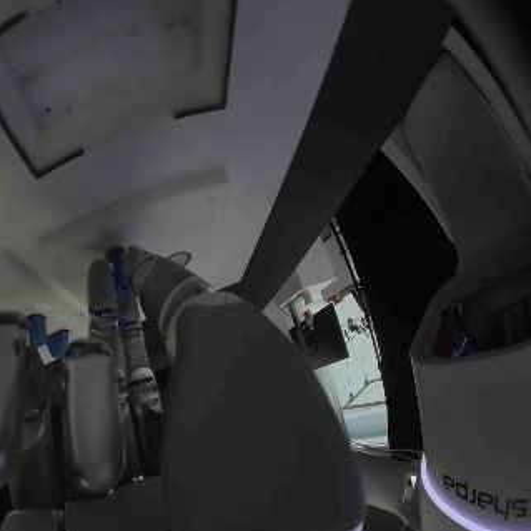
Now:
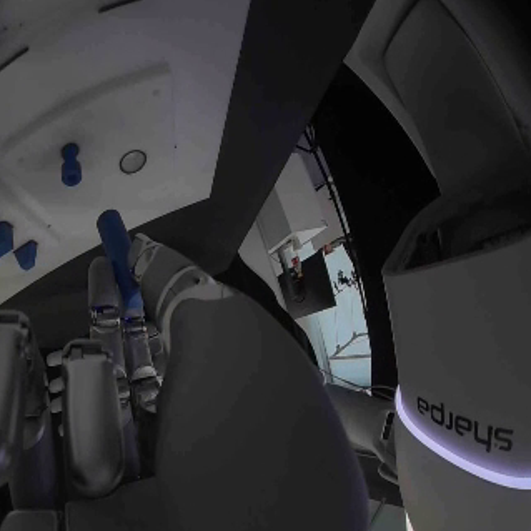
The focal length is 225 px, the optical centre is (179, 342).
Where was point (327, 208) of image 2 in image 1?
[337, 262]
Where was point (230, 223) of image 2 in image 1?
[254, 299]
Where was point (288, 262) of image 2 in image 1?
[300, 315]
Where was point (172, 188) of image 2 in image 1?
[208, 279]
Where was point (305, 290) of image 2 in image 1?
[317, 343]
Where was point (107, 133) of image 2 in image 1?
[155, 238]
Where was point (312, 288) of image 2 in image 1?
[323, 340]
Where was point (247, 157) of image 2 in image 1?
[280, 246]
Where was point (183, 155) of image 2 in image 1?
[224, 251]
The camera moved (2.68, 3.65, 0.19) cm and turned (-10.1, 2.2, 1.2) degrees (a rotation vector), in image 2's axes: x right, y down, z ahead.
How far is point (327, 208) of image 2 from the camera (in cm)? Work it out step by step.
In image 1: (337, 262)
Lens distortion: too large to triangulate
Estimated depth ~ 227.1 cm
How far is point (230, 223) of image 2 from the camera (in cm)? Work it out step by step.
In image 1: (254, 299)
Lens distortion: too large to triangulate
Estimated depth ~ 36.3 cm
